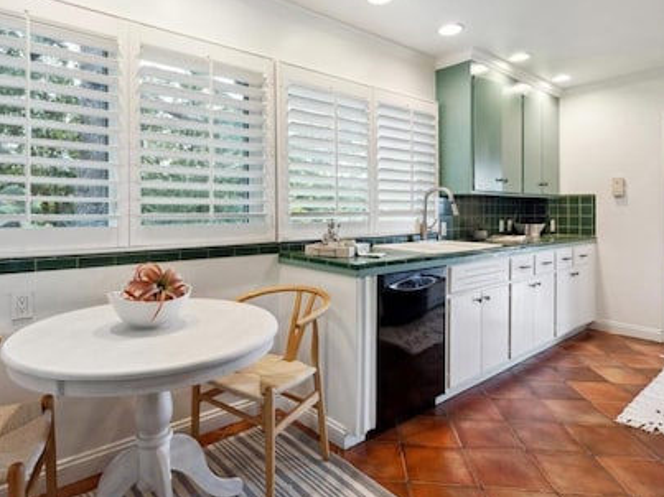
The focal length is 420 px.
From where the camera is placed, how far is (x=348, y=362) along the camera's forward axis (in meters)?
2.24

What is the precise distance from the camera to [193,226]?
7.22ft

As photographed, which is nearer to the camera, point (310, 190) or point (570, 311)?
point (310, 190)

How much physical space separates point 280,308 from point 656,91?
4013mm

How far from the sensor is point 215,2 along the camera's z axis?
2190 mm

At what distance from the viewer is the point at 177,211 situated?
7.01ft

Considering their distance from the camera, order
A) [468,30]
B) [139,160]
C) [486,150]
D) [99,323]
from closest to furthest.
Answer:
1. [99,323]
2. [139,160]
3. [468,30]
4. [486,150]

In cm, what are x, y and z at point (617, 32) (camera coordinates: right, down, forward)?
(207, -159, 299)

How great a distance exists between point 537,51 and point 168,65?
9.66 feet

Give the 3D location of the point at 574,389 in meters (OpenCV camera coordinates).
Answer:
(1.65, 0.94, 3.03)

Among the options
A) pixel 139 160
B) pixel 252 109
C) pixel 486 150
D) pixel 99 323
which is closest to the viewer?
pixel 99 323

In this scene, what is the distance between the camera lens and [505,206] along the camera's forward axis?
4419 mm

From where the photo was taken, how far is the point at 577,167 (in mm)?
4426

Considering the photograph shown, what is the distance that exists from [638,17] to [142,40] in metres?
3.14

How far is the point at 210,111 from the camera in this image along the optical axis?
7.14 ft

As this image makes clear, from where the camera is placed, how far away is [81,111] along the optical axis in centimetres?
176

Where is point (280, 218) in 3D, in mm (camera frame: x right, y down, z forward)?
(-321, -201, 2545)

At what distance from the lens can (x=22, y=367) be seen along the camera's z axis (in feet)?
3.75

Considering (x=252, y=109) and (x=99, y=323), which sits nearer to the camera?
(x=99, y=323)

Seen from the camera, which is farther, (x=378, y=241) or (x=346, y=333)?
(x=378, y=241)

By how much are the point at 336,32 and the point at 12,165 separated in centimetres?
213

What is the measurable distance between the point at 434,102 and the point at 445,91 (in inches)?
5.9

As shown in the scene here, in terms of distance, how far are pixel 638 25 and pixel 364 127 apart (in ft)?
6.65
